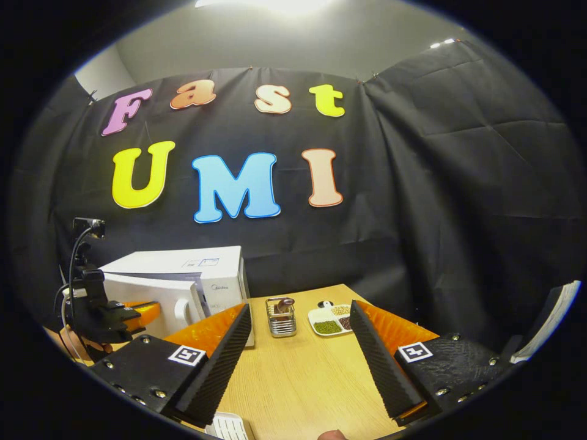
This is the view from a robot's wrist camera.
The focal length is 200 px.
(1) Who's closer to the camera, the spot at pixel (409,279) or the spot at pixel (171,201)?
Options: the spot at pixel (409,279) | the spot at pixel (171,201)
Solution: the spot at pixel (171,201)
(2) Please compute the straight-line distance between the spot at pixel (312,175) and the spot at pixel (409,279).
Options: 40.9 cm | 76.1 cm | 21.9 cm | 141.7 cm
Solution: 76.1 cm
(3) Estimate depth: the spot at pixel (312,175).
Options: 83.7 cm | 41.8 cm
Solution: 83.7 cm
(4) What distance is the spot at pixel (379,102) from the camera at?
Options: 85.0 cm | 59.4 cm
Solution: 85.0 cm
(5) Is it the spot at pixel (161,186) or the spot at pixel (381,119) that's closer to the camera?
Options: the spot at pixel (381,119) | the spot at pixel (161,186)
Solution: the spot at pixel (161,186)
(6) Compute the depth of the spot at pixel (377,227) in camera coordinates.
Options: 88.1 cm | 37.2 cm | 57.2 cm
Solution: 88.1 cm
